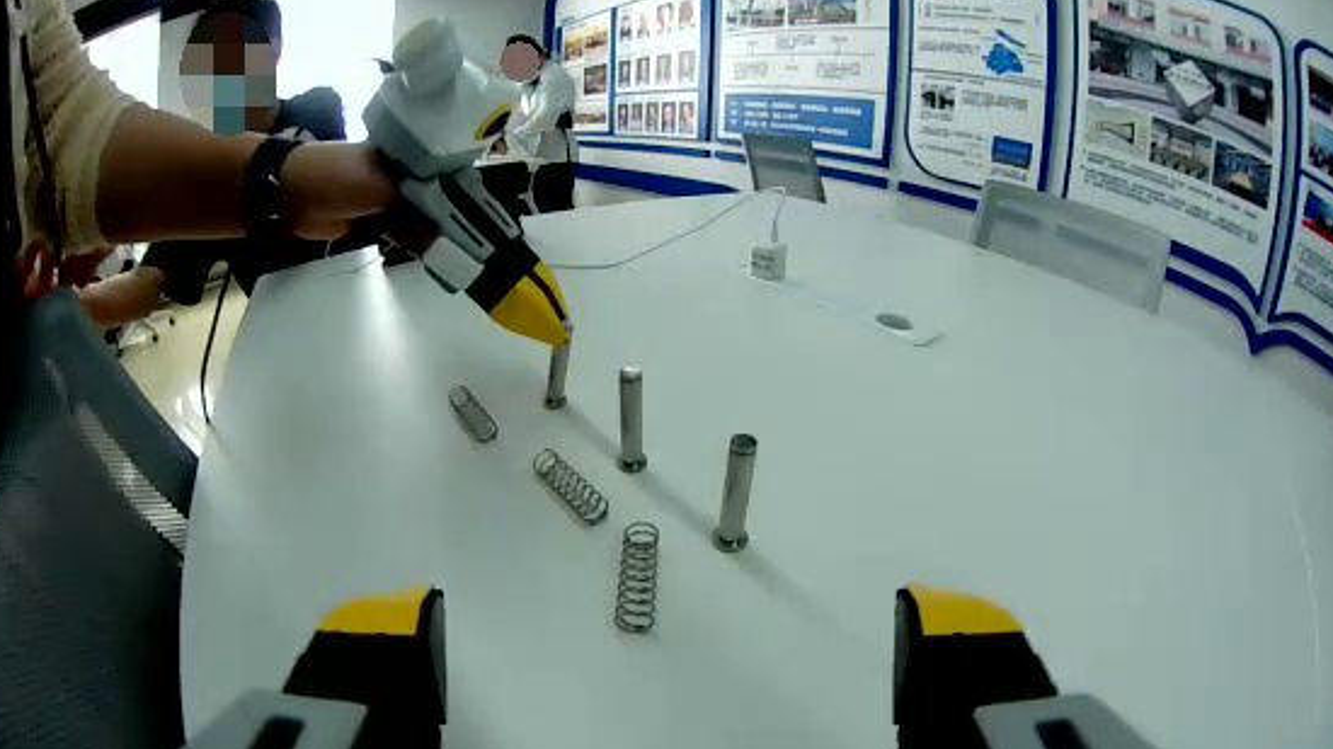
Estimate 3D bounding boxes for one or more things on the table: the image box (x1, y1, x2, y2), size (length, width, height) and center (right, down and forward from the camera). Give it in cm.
1. metal pin: [713, 434, 756, 553], [1.3, 0.7, 5.6], [2.9, 5.3, 21.2] cm

